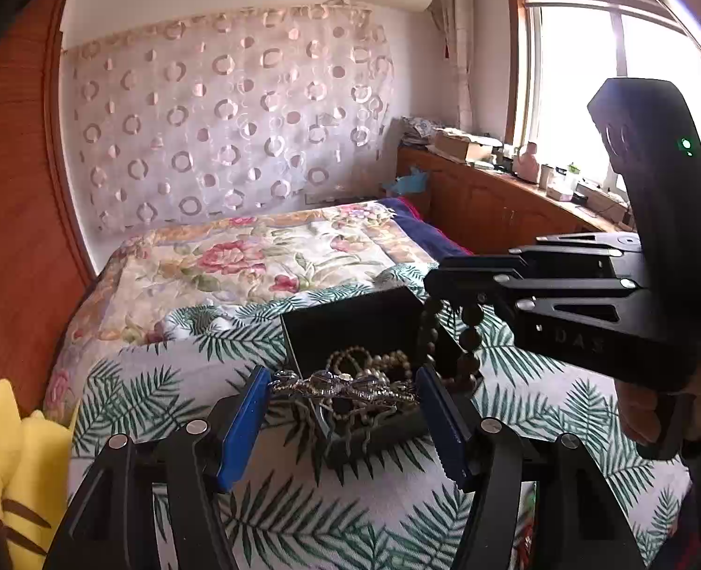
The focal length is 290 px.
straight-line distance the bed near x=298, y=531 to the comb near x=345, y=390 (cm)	13.4
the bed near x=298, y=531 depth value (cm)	14.1
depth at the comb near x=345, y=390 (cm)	11.0
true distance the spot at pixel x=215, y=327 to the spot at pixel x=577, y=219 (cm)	140.3
